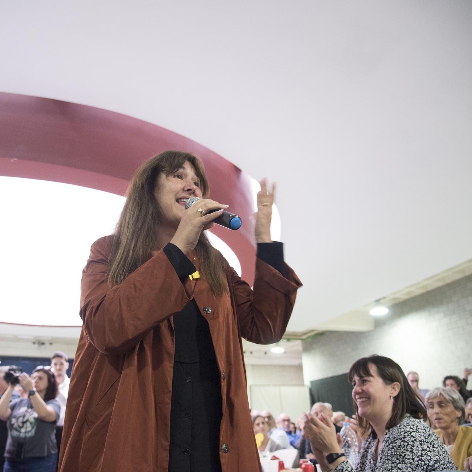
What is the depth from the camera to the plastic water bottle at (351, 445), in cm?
275.0
